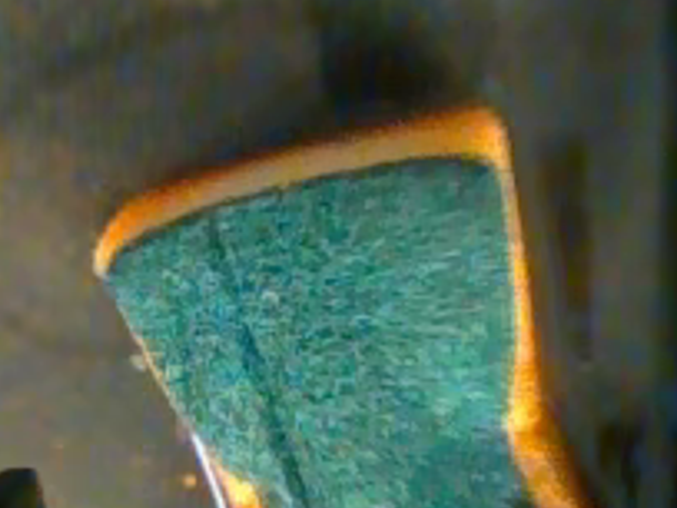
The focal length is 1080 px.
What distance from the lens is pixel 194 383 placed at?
0.480 feet

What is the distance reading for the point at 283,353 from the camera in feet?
0.47

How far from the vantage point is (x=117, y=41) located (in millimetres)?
162

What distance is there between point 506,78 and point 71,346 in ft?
0.26

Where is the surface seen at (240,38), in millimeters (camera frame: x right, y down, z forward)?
(-14, -33, 161)

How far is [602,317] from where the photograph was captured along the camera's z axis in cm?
16.8

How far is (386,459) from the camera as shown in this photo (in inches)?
5.75

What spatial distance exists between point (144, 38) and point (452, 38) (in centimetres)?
4.6

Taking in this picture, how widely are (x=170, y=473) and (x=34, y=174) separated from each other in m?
0.05

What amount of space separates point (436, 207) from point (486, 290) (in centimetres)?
1.3

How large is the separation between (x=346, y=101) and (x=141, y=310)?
0.04 m

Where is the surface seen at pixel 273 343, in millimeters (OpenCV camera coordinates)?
(-8, 11, 143)

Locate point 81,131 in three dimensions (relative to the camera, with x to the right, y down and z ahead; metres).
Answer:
(-0.039, -0.019, 0.165)

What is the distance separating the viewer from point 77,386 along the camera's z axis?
174mm

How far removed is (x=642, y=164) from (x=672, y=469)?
5.0cm

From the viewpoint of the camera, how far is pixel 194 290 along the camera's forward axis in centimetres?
14.2

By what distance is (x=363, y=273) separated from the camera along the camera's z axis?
0.459 feet

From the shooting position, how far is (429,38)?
0.16m
